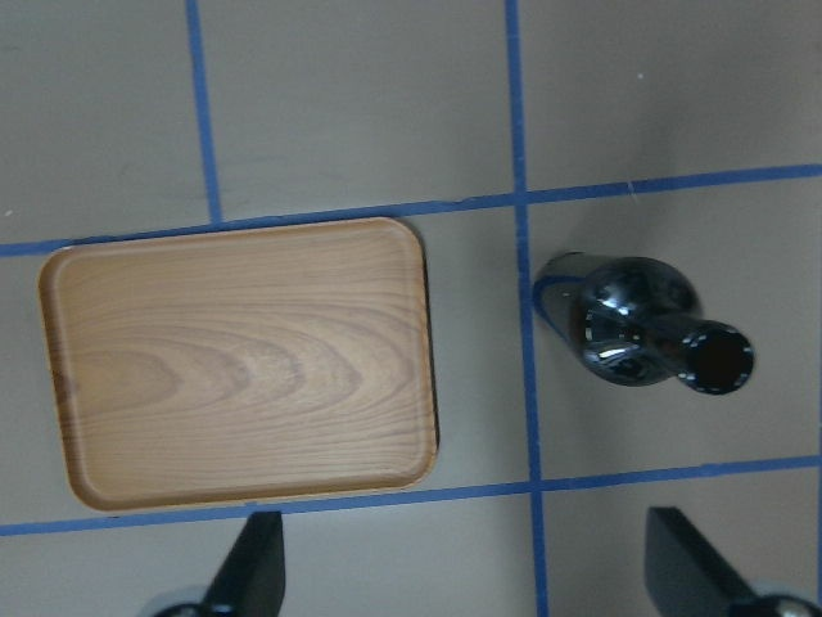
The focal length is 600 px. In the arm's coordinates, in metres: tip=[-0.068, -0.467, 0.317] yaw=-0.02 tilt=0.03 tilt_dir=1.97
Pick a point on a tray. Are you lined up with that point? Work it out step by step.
Tray: at (233, 365)
Spot straight below the gripper: (437, 344)
Error right in the picture ≈ -0.169 m
Error up in the picture ≈ -0.013 m
Picture right, in the arm's axes = (cos(yaw), sin(yaw)) = (cos(-0.02), sin(-0.02)) = (1.000, -0.020)
Picture up, in the arm's axes = (-sin(yaw), cos(yaw)) = (0.020, 1.000)
Move = error right × picture right + error up × picture up = -0.169 × (1.000, -0.020) + (-0.013) × (0.020, 1.000) = (-0.169, -0.010) m
Goal = tip + move = (-0.068, -0.467) + (-0.169, -0.010) = (-0.237, -0.477) m
Distance to move = √((-0.169)² + (-0.010)²) = 0.169 m
Lined up (within 0.02 m)? 0.169 ≥ 0.02, so no
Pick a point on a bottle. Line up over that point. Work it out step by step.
Bottle: at (626, 314)
Spot straight below the gripper: (437, 344)
Error right in the picture ≈ 0.095 m
Error up in the picture ≈ 0.041 m
Picture right, in the arm's axes = (cos(yaw), sin(yaw)) = (cos(-0.02), sin(-0.02)) = (1.000, -0.020)
Picture up, in the arm's axes = (-sin(yaw), cos(yaw)) = (0.020, 1.000)
Move = error right × picture right + error up × picture up = 0.095 × (1.000, -0.020) + 0.041 × (0.020, 1.000) = (0.096, 0.039) m
Goal = tip + move = (-0.068, -0.467) + (0.096, 0.039) = (0.028, -0.428) m
Distance to move = √(0.096² + 0.039²) = 0.104 m
Lined up to begin with (within 0.02 m)? 0.104 ≥ 0.02, so no
